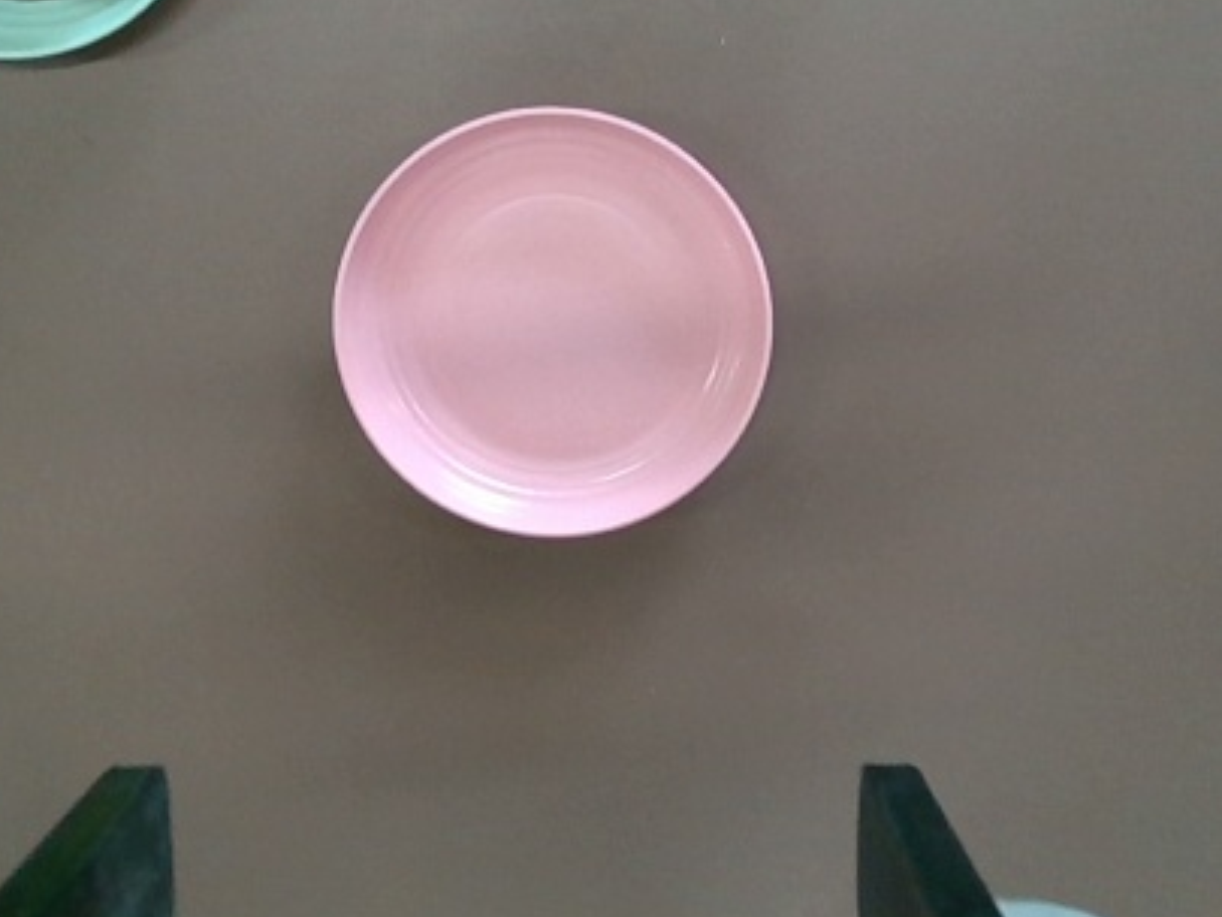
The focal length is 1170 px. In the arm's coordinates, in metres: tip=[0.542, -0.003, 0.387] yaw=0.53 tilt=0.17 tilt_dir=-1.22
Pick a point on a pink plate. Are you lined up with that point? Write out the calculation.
Pink plate: pixel (553, 294)
Where the gripper would land: (594, 274)
Error right in the image ≈ -0.019 m
Error up in the image ≈ -0.009 m
Image right, in the arm's axes = (cos(yaw), sin(yaw)) = (cos(0.53), sin(0.53)) = (0.863, 0.506)
Image up, in the arm's axes = (-sin(yaw), cos(yaw)) = (-0.506, 0.863)
Move = error right × image right + error up × image up = -0.019 × (0.863, 0.506) + (-0.009) × (-0.506, 0.863) = (-0.012, -0.017) m
Goal = tip + move = (0.542, -0.003) + (-0.012, -0.017) = (0.530, -0.020) m
Length of the move = √((-0.012)² + (-0.017)²) = 0.021 m
Lined up (within 0.02 m)? 0.021 ≥ 0.02, so no
